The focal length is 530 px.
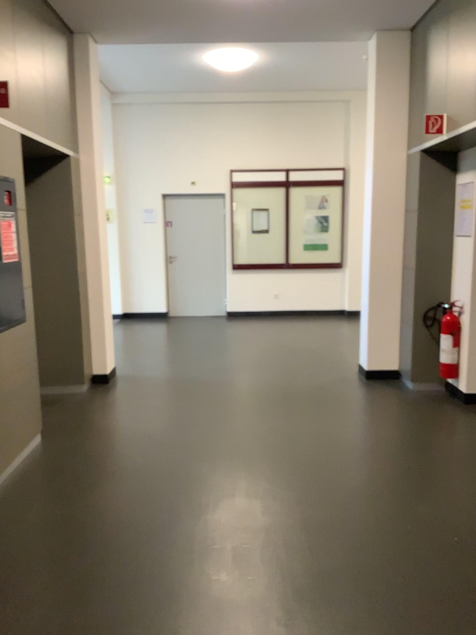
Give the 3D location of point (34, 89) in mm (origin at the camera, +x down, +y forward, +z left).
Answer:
(-1603, 3781, 1448)

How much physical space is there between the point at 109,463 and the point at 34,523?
72 cm

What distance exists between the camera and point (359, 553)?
7.89ft

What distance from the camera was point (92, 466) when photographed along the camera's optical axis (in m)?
3.30

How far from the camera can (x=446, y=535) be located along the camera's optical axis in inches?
99.6

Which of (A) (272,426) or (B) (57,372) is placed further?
(B) (57,372)

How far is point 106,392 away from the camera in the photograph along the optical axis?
15.7 ft

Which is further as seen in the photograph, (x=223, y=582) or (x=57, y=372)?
(x=57, y=372)

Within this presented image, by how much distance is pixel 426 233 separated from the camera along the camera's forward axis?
15.0 ft

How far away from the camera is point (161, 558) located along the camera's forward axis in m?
2.38

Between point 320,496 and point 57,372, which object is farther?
point 57,372

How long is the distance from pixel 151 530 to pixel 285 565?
682mm

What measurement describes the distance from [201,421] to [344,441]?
3.56 feet

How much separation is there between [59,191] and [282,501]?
3217 mm

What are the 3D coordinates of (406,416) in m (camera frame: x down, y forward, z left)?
(0.78, 4.11, -1.29)

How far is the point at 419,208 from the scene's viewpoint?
4539 millimetres

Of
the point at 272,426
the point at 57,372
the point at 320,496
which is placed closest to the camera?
the point at 320,496

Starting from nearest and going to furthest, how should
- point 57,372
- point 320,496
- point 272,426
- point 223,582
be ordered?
1. point 223,582
2. point 320,496
3. point 272,426
4. point 57,372

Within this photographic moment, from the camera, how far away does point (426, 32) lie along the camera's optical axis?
424 centimetres

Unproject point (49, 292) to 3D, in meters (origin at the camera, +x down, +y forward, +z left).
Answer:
(-0.20, 4.56, 1.62)

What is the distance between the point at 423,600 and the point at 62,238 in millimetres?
3804

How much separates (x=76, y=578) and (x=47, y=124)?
320 cm

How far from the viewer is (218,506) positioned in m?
2.82
